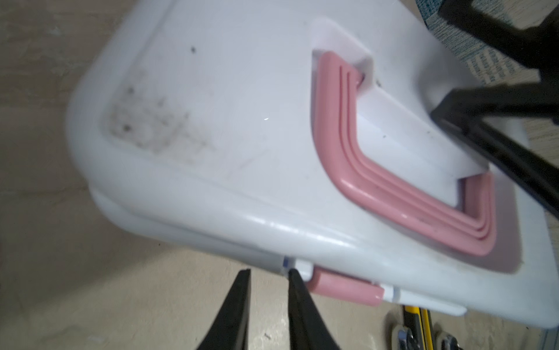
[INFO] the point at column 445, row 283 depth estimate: 74 millimetres
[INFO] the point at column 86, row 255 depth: 127 millimetres
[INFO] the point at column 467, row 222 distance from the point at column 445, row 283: 41 millimetres
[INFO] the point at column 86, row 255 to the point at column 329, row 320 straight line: 207 millimetres
